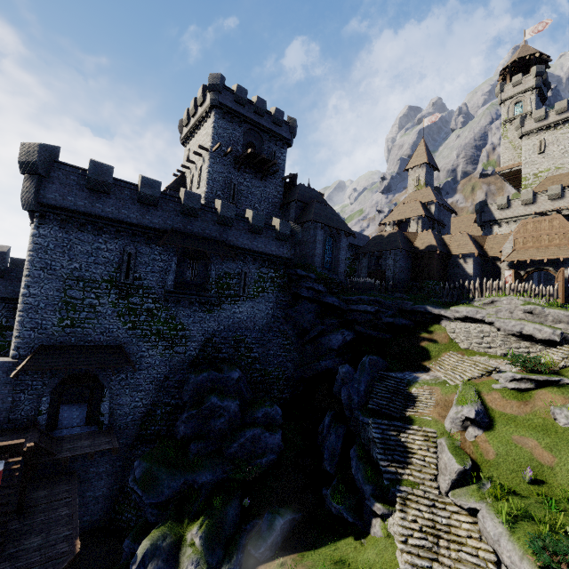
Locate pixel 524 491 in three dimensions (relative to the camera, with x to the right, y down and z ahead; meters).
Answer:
(11.42, 9.85, 13.56)

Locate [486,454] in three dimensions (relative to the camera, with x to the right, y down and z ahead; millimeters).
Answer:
(11086, 9332, 15594)

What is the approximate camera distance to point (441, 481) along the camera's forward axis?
1524 cm

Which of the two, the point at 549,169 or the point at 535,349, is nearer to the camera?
the point at 535,349

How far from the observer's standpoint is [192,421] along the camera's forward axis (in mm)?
19453

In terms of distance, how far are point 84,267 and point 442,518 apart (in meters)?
24.6

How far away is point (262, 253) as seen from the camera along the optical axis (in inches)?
1041

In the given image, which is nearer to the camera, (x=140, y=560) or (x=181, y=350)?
(x=140, y=560)

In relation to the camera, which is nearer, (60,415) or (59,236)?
(59,236)

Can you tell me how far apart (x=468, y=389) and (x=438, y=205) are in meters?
32.2

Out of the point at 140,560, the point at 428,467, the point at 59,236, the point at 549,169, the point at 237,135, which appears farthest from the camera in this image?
the point at 549,169

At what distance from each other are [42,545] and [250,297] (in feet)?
60.9

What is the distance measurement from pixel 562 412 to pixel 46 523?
89.1 feet

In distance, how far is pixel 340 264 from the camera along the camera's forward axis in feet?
108

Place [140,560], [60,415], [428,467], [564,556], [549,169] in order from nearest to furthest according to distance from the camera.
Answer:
[564,556]
[140,560]
[428,467]
[60,415]
[549,169]

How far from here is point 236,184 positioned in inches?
1228

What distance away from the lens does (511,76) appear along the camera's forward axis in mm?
55469

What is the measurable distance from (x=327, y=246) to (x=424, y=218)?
57.2 feet

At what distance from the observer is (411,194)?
46.2 metres

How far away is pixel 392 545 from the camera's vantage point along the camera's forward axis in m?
13.5

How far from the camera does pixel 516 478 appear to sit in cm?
1415

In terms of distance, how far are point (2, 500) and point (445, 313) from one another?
32.3 meters

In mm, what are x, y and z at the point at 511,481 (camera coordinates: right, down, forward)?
(11247, 9750, 14086)
